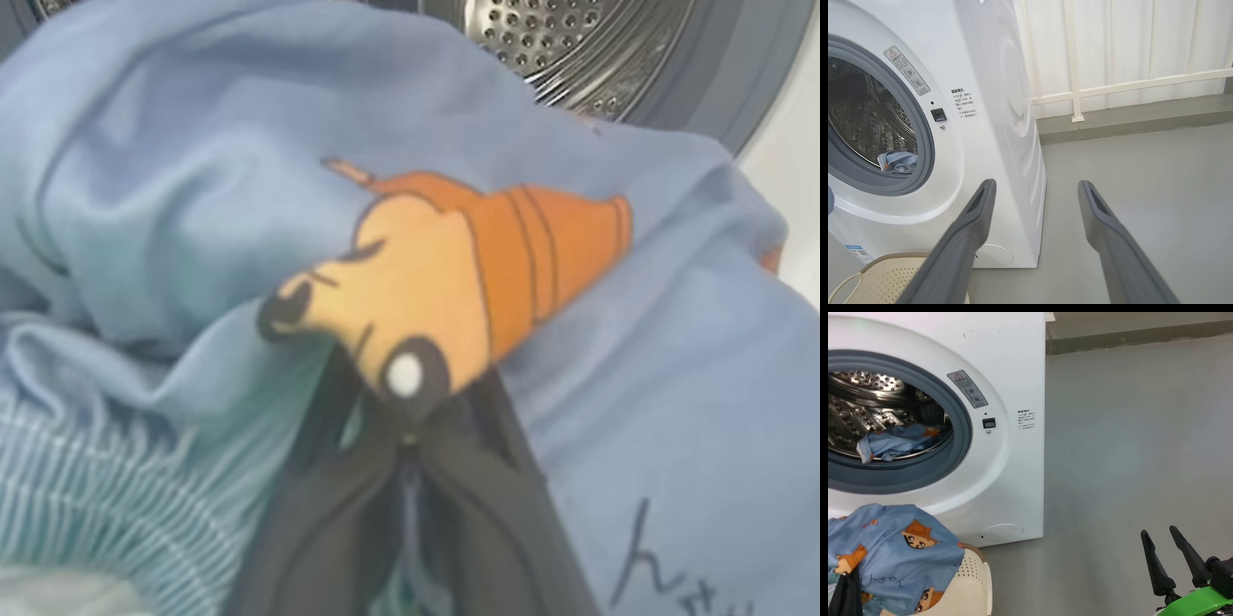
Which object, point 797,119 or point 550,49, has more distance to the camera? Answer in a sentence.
Point 550,49 is more distant.

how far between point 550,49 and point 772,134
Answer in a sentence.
My estimate is 13.5 inches.

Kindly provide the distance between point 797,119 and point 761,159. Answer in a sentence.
I get 0.8 inches.

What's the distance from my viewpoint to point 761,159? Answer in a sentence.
That's 13.8 inches.

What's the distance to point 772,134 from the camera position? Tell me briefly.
About 13.6 inches.

